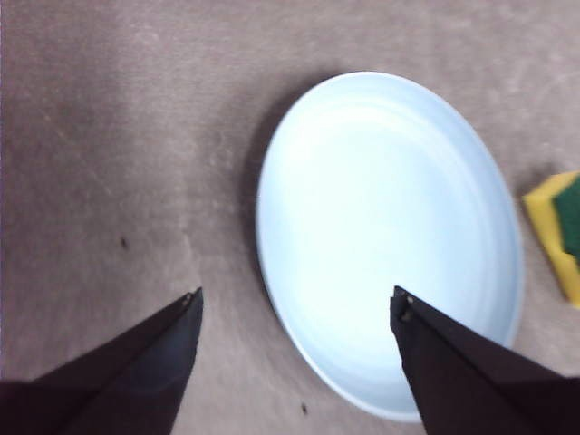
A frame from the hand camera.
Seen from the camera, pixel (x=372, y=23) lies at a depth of 31.3 centimeters.
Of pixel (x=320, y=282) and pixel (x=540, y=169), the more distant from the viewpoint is pixel (x=540, y=169).
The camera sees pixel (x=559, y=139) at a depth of 39.9 centimeters.
